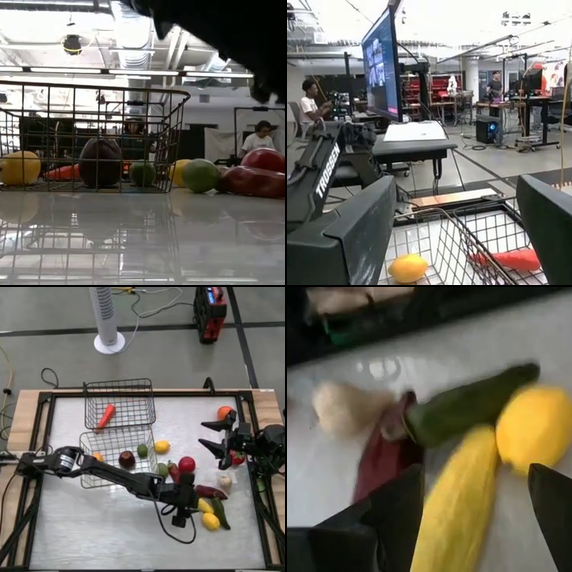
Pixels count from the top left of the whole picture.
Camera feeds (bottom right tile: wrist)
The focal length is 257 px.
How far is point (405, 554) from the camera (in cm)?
7.9
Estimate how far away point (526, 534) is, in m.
0.165
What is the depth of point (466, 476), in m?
0.158
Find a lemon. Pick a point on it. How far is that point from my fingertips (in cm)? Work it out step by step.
Where the fingertips would meet: pixel (476, 476), depth ≈ 11.0 cm
Lemon: pixel (536, 425), depth ≈ 15.3 cm
Ahead = object depth - fingertip depth = 15.3 - 11.0 = 4.3 cm
Right of the fingertips ≈ 4.0 cm
Down from the fingertips ≈ -2.3 cm
Straight-line distance = √(ahead² + right² + down²) = √(4.3² + 4.0² + (-2.3)²) = 6.3 cm
